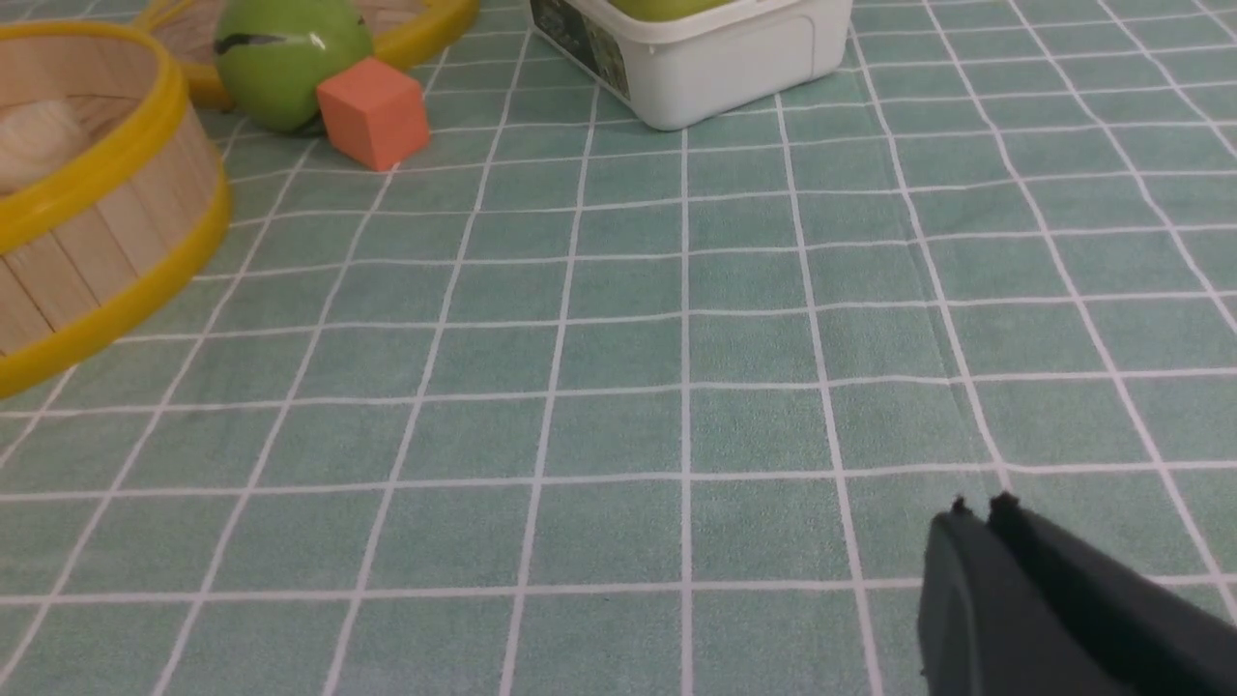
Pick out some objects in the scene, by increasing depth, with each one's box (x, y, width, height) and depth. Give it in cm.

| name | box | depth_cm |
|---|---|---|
| yellow wooden round container | [0, 22, 230, 375] | 33.4 |
| beige round object | [0, 100, 91, 95] | 37.9 |
| white plastic basket | [526, 0, 326, 130] | 41.0 |
| orange block | [317, 58, 113, 113] | 41.0 |
| green object | [214, 0, 160, 133] | 41.8 |

